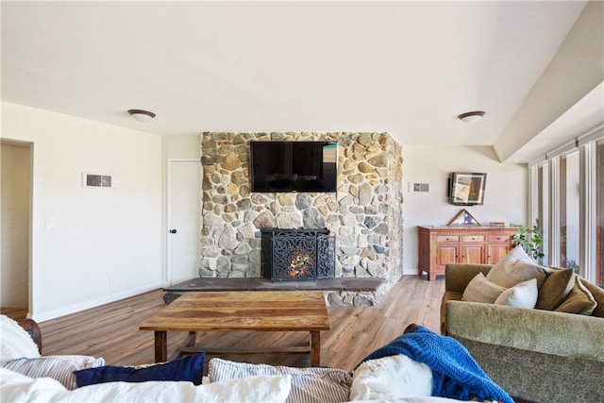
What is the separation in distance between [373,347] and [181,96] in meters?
2.97

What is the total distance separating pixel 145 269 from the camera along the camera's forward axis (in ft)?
12.7

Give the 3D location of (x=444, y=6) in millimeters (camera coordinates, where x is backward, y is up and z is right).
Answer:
(-1578, 1151, 837)

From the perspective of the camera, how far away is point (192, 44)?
1917 mm

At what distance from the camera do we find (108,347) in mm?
2338

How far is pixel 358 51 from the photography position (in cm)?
198

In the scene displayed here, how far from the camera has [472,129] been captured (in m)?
3.72

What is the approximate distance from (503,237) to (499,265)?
107 inches

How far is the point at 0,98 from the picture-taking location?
2.65 meters

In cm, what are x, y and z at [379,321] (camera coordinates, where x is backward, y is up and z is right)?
(-284, -127, 83)

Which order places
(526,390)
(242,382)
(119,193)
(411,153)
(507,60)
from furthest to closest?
(411,153) > (119,193) > (507,60) > (526,390) > (242,382)

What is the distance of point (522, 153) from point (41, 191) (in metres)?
6.16

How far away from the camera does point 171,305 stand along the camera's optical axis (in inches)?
81.9

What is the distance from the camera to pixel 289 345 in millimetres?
2340

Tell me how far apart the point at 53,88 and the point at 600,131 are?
5118 millimetres

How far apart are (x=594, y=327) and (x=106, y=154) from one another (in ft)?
15.4

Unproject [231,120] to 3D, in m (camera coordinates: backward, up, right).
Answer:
(-3.36, 1.02, -0.88)

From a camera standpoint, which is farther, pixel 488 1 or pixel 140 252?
pixel 140 252

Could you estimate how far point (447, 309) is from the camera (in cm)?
152

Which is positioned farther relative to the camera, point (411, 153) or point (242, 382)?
point (411, 153)

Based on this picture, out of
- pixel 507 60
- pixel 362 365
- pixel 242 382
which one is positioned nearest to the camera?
pixel 242 382

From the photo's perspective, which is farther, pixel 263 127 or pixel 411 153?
pixel 411 153

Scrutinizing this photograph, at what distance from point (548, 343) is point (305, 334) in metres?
1.78
